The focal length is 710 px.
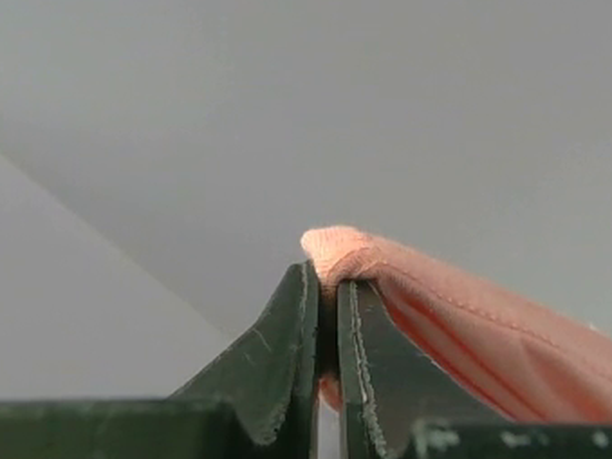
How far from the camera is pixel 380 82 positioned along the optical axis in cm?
65.4

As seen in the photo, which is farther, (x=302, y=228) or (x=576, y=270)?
(x=302, y=228)

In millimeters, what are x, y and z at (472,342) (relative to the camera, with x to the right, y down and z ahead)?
(36, 24, 152)

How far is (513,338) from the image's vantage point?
0.15m

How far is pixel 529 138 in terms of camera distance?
0.63 metres

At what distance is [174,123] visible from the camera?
80.6cm

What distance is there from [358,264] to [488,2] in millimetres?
480

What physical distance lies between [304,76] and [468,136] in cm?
16.7

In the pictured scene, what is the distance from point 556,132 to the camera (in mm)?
618

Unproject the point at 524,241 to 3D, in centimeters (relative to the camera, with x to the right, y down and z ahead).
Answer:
(22.6, 1.2, 72.6)

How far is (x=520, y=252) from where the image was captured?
73.9 centimetres

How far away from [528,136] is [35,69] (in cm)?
56.2

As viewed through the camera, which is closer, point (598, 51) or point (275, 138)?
point (598, 51)

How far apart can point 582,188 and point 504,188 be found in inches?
2.87

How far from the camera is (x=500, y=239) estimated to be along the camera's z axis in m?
0.74

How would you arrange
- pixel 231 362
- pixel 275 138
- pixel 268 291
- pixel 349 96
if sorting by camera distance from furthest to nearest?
pixel 268 291 > pixel 275 138 > pixel 349 96 > pixel 231 362

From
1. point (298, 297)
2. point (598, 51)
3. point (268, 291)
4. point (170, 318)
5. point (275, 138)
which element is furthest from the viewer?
point (170, 318)

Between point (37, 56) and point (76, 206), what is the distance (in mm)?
263

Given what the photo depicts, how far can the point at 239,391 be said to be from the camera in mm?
84

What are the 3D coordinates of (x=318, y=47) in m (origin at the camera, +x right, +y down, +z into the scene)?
(0.012, -0.169, 0.654)

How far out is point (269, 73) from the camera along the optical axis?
2.290 feet

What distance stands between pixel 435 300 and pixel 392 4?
19.30 inches

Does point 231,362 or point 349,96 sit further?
point 349,96
